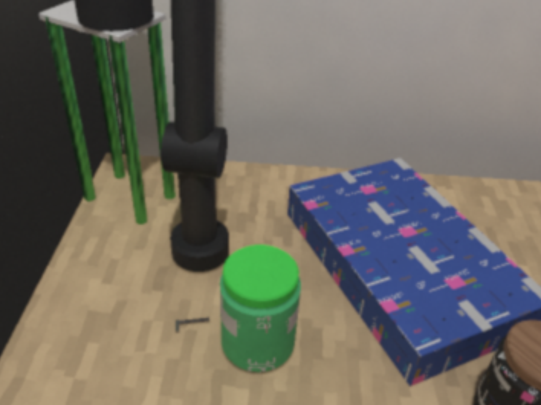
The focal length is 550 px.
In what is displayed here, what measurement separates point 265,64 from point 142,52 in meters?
0.207

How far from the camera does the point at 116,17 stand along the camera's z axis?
59.4 cm

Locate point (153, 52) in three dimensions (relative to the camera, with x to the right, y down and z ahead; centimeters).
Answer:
(-14.6, -18.6, 67.2)

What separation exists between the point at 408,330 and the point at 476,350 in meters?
0.090

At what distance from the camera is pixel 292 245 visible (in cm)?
75.7

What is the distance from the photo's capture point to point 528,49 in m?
0.874

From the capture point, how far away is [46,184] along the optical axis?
1874 mm

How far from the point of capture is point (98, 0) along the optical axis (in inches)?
22.86

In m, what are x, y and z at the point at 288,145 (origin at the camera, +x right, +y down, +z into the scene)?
(0.032, -0.106, 1.016)

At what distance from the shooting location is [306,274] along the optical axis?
716mm

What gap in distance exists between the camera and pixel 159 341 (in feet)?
2.054

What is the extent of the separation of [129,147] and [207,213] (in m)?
0.134

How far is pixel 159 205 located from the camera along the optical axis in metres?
0.810

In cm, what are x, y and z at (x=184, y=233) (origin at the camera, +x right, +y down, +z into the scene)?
(-11.0, 3.8, 69.6)

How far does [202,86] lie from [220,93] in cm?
39.1

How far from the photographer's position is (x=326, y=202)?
744 millimetres
